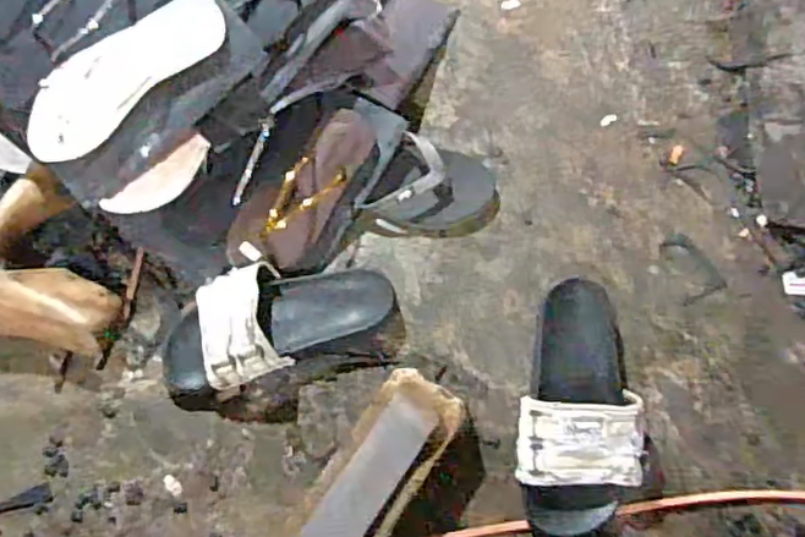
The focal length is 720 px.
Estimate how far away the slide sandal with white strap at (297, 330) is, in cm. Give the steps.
Endpoints: (161, 358), (397, 295)
Actual span ≈ 26.7 cm
Span in the image = √((397 − 161)² + (358 − 295)²) = 244 px
Distance = focal length × actual span ÷ span in the image = 720 × 26.7 ÷ 244 = 78.8 cm
